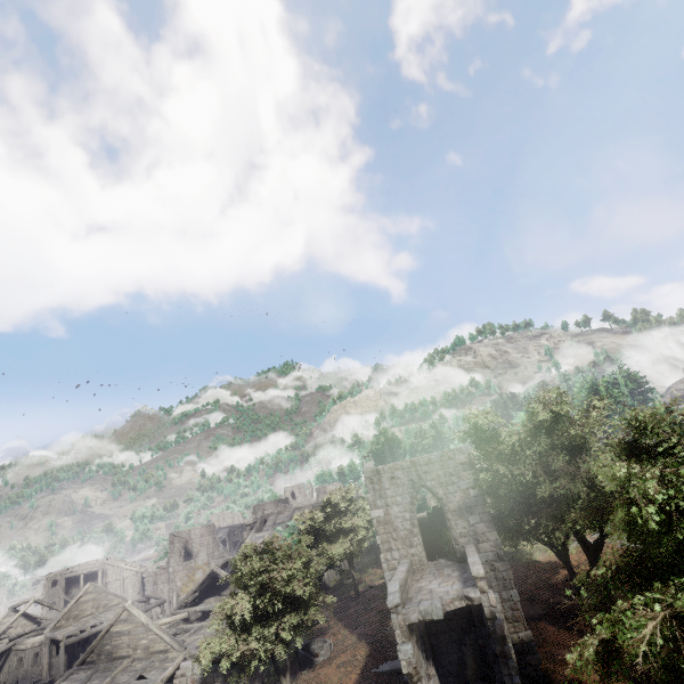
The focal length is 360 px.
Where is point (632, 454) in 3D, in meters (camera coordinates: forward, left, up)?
(8.12, -6.62, -2.63)

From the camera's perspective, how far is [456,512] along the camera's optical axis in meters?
18.7

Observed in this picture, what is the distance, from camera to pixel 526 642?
16.3m

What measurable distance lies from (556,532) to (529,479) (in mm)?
2501

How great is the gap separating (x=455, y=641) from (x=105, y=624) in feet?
127

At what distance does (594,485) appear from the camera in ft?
51.4

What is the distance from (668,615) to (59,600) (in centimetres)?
7468

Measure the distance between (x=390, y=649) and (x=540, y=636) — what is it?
8.24 metres

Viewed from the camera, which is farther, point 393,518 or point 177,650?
point 177,650

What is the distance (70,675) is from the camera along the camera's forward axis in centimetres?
2447

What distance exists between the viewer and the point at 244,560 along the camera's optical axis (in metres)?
20.5

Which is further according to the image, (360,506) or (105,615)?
(105,615)

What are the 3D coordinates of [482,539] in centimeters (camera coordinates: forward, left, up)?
(1800, -707, -1004)

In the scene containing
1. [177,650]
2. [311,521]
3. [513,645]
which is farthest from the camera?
[311,521]

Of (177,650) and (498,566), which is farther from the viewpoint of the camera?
(177,650)

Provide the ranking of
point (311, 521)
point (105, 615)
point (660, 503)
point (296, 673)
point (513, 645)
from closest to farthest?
1. point (660, 503)
2. point (513, 645)
3. point (296, 673)
4. point (311, 521)
5. point (105, 615)

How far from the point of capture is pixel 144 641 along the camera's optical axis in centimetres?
2412

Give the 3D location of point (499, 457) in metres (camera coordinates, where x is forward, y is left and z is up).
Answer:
(18.38, -8.09, -6.07)

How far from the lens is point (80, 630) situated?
37399 millimetres

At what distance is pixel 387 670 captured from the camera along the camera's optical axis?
19.0 m

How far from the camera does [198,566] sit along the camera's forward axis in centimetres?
5337

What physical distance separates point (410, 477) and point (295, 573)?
25.1 feet

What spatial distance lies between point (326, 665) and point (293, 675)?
87.6 inches
